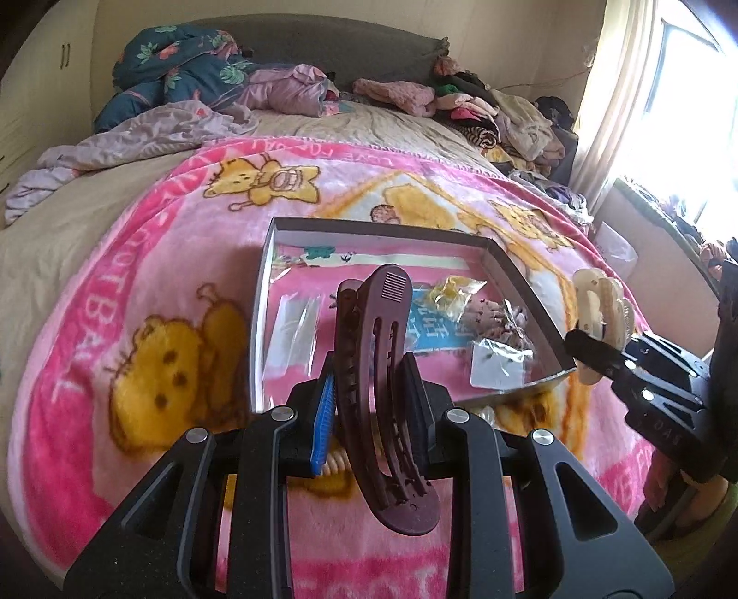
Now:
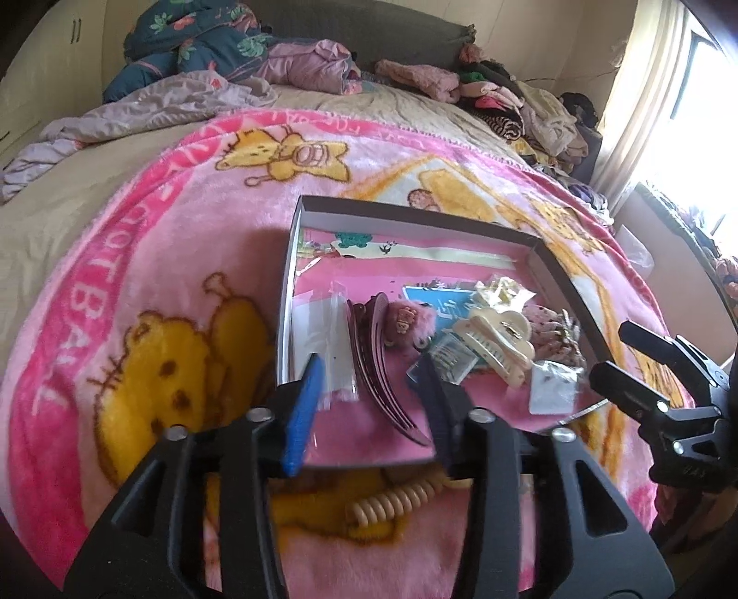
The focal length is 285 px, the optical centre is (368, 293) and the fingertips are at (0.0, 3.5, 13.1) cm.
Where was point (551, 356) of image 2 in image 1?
[495, 340]
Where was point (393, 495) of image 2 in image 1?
[344, 451]
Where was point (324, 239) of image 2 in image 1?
[295, 253]
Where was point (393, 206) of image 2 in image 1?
[355, 222]
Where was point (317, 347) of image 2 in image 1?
[285, 336]
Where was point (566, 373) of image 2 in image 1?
[513, 354]
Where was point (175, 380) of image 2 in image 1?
[175, 364]
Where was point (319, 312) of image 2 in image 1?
[289, 310]
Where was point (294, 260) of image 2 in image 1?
[268, 271]
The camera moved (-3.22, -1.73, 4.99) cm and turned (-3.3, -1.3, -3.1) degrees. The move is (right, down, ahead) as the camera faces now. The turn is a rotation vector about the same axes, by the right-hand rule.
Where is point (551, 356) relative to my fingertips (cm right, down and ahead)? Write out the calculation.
Same point in image 1: (495, 340)
Lens distortion: too large to triangulate
Depth by eye ~ 20.6 cm
Right of the camera ~ 16.0 cm
Down from the camera ~ 5.5 cm
Offset = (right, down, depth) - fingertips = (16.0, 5.5, 20.6) - (0.0, 3.5, 13.1) = (16.0, 2.0, 7.5) cm
Between the fingers? no
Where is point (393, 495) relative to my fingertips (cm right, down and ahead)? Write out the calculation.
Same point in image 1: (344, 451)
Lens distortion: too large to triangulate
Depth by eye ~ 13.0 cm
Right of the camera ~ 1.4 cm
Down from the camera ~ 11.3 cm
Offset = (right, down, depth) - fingertips = (1.4, 11.3, 13.0) - (0.0, 3.5, 13.1) = (1.4, 7.8, -0.1) cm
Between the fingers? no
